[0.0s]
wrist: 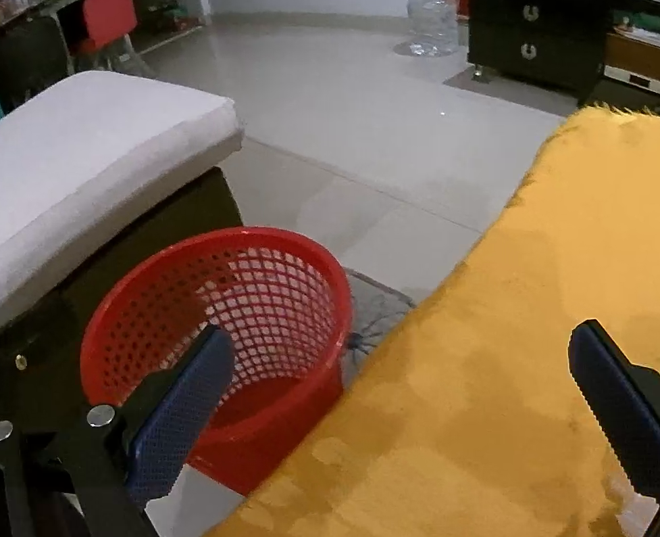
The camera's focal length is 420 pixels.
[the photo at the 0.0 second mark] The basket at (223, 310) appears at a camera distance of 393 millimeters.
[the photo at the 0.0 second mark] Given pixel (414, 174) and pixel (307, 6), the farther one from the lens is pixel (307, 6).
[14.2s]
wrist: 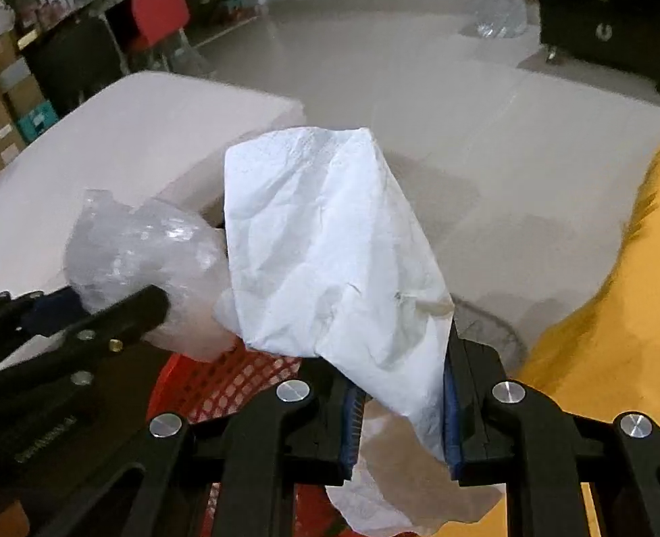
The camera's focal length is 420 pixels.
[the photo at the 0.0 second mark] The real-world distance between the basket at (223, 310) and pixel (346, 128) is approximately 1032 millimeters.
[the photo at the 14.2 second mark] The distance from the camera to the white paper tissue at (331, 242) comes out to 103 millimeters.
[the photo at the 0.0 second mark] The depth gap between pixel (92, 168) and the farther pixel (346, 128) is 819 millimeters.
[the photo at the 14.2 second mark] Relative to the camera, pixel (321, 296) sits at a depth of 100 millimeters.
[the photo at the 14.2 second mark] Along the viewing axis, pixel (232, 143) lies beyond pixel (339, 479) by 405 millimeters.
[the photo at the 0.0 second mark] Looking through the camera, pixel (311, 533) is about 187 millimeters away.
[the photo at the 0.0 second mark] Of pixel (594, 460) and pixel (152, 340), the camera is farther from pixel (152, 340).
